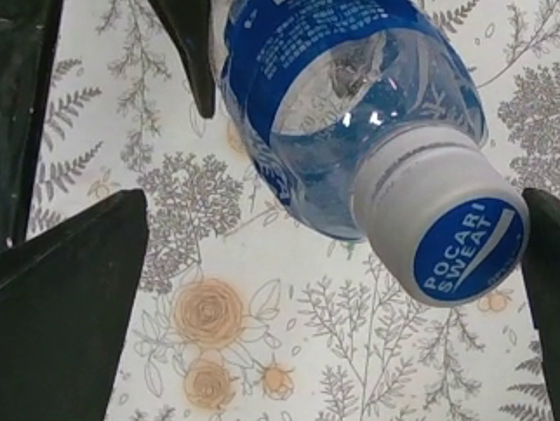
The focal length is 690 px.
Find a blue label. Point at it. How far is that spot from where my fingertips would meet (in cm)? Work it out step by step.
Where the fingertips would meet: at (329, 207), depth ≈ 14.9 cm
Blue label: at (468, 251), depth ≈ 13.3 cm
Forward = object depth − fingertip depth = 13.3 − 14.9 = -1.6 cm
Right of the fingertips ≈ 2.7 cm
Down from the fingertips ≈ 0.7 cm
Total distance = √(forward² + right² + down²) = √((-1.6)² + 2.7² + 0.7²) = 3.2 cm
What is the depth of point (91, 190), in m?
0.381
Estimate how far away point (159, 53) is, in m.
0.380
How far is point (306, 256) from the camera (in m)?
0.386
